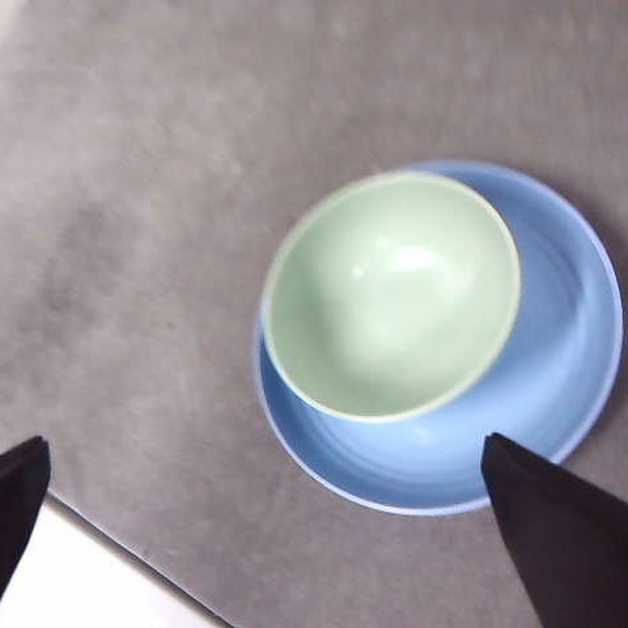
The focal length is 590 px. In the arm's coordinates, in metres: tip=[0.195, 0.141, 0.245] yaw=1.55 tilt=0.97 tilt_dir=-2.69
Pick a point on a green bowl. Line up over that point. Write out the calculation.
Green bowl: at (393, 287)
Spot straight below the gripper: (513, 543)
Offset right in the picture ≈ -0.042 m
Offset up in the picture ≈ 0.147 m
Picture right, in the arm's axes = (cos(yaw), sin(yaw)) = (cos(1.55), sin(1.55)) = (0.021, 1.000)
Picture up, in the arm's axes = (-sin(yaw), cos(yaw)) = (-1.000, 0.021)
Move = offset right × picture right + offset up × picture up = -0.042 × (0.021, 1.000) + 0.147 × (-1.000, 0.021) = (-0.148, -0.039) m
New position = tip + move = (0.195, 0.141) + (-0.148, -0.039) = (0.047, 0.102) m
Distance to move = √((-0.148)² + (-0.039)²) = 0.153 m
Already lined up (within 0.02 m)? 0.153 ≥ 0.02, so no
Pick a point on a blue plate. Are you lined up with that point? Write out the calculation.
Blue plate: at (544, 391)
Spot straight below the gripper: (513, 543)
Offset right in the picture ≈ 0.029 m
Offset up in the picture ≈ 0.072 m
Picture right, in the arm's axes = (cos(yaw), sin(yaw)) = (cos(1.55), sin(1.55)) = (0.021, 1.000)
Picture up, in the arm's axes = (-sin(yaw), cos(yaw)) = (-1.000, 0.021)
Move = offset right × picture right + offset up × picture up = 0.029 × (0.021, 1.000) + 0.072 × (-1.000, 0.021) = (-0.071, 0.031) m
New position = tip + move = (0.195, 0.141) + (-0.071, 0.031) = (0.124, 0.172) m
Distance to move = √((-0.071)² + 0.031²) = 0.077 m
Lined up (within 0.02 m)? 0.077 ≥ 0.02, so no
